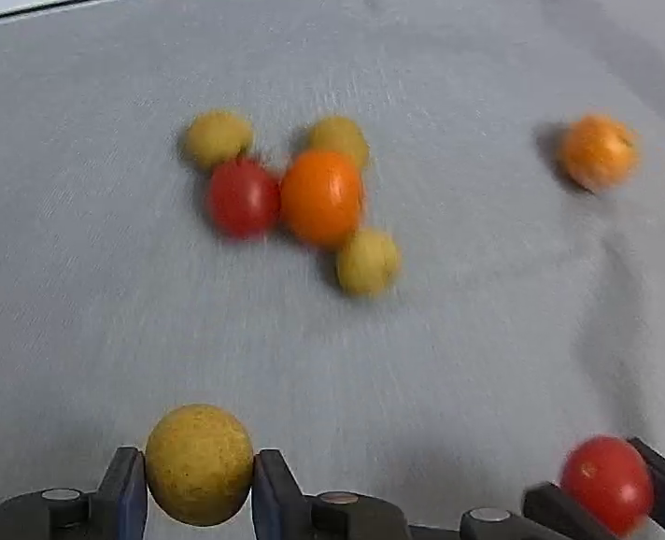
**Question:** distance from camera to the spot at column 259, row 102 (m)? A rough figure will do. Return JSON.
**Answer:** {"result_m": 0.31}

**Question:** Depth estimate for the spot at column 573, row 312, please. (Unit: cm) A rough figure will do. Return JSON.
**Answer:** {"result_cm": 30}

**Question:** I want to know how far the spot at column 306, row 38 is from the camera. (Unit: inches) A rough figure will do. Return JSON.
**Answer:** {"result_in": 13}

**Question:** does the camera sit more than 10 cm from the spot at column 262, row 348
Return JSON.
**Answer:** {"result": true}

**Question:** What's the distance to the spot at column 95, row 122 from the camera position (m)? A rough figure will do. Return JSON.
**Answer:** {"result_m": 0.29}

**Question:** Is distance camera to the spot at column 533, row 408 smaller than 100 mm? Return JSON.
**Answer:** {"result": false}

